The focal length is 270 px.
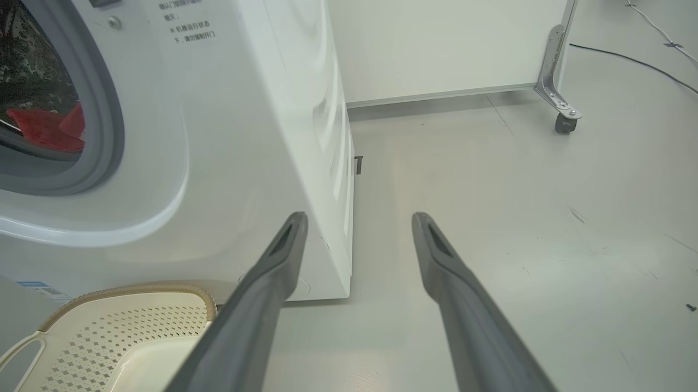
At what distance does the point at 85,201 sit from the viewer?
0.299 m

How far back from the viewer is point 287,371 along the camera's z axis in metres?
0.385

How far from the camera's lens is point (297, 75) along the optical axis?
0.259 m

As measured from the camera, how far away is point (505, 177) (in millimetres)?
608

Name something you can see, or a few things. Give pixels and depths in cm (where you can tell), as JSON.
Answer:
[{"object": "clothes", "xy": [43, 127]}, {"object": "basket", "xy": [136, 327], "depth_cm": 41.3}, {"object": "washing machine", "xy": [234, 135], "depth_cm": 21.4}]

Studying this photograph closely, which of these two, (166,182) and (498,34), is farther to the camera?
(498,34)

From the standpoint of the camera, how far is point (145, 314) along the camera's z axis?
0.395m

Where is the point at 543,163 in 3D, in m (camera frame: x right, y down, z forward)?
(0.458, -0.072, 0.619)

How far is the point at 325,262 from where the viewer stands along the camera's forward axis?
348mm

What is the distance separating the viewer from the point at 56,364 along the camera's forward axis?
0.343 metres

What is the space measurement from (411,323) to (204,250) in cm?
31.3

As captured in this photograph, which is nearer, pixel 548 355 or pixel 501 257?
pixel 548 355

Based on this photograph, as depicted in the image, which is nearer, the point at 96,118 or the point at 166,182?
the point at 96,118

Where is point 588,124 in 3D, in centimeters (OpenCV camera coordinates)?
(64.1, -18.5, 69.3)

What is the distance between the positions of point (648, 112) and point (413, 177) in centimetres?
69.1

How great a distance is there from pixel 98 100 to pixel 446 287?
0.926ft

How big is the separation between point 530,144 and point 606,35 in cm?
95.3

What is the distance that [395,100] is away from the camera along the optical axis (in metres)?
0.807
